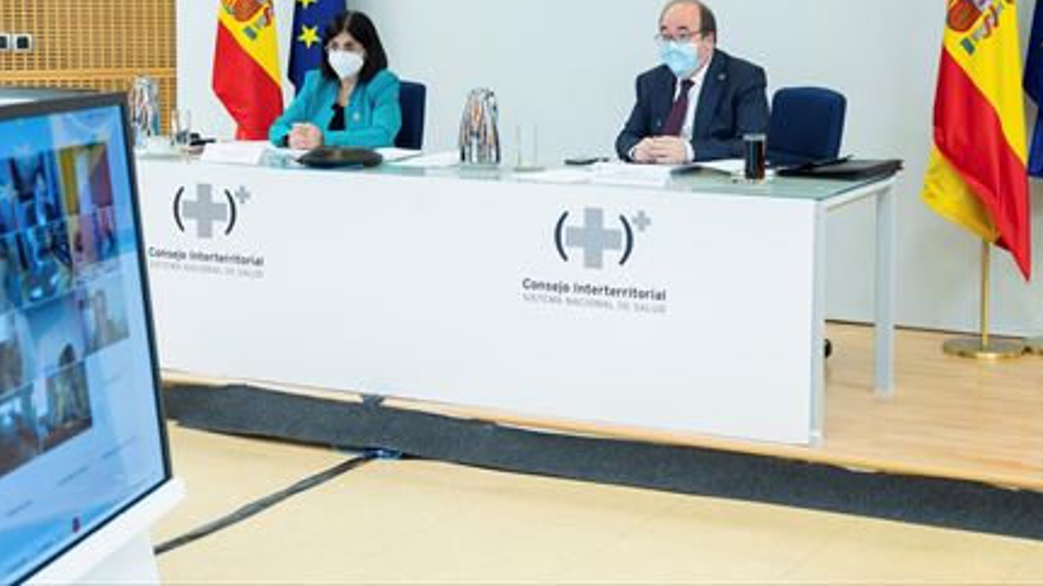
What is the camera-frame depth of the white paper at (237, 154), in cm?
589.6
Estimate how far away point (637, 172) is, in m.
5.242
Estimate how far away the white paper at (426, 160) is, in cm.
572.3
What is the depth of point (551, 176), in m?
5.238
